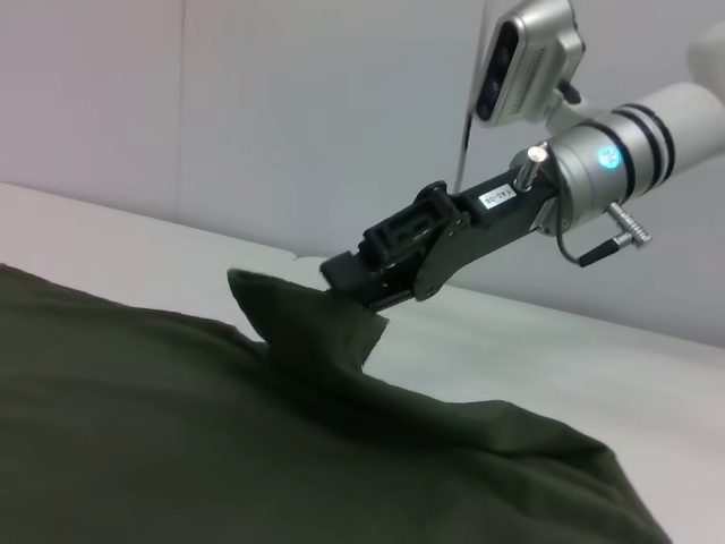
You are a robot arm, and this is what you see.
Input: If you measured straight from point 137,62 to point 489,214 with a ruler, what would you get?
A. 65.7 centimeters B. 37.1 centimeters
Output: A.
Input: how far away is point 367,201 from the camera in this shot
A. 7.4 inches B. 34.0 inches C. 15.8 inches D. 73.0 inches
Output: B.
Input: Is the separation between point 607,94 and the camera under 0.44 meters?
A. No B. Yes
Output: A.
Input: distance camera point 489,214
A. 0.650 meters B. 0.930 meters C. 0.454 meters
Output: C.
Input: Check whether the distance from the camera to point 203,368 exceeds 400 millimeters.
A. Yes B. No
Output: A.
